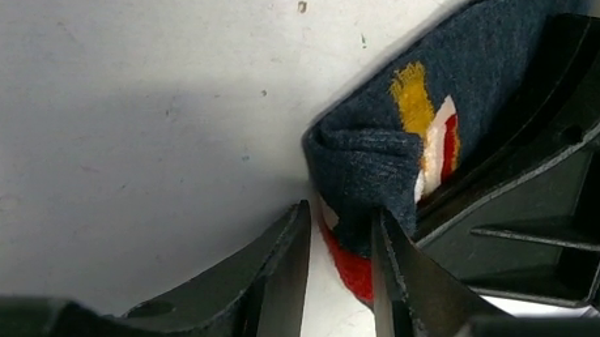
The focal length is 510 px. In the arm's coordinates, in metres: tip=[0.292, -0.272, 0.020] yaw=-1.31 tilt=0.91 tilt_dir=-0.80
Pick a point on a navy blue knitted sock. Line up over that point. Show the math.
Navy blue knitted sock: at (403, 132)
Going straight down, the gripper lands at: (338, 216)
Gap right in the image ~ 0.026 m
Gap up in the image ~ 0.019 m
Image right, in the arm's axes = (cos(yaw), sin(yaw)) = (cos(-1.31), sin(-1.31)) = (0.258, -0.966)
Image up, in the arm's axes = (-sin(yaw), cos(yaw)) = (0.966, 0.258)
Move = gap right * image right + gap up * image up = 0.026 * (0.258, -0.966) + 0.019 * (0.966, 0.258) = (0.025, -0.020) m
Goal = tip + move = (0.292, -0.272) + (0.025, -0.020) = (0.317, -0.292) m
Length of the move = sqrt(0.025**2 + (-0.020)**2) = 0.032 m
Lined up to begin with (within 0.02 m)? 0.032 >= 0.02, so no
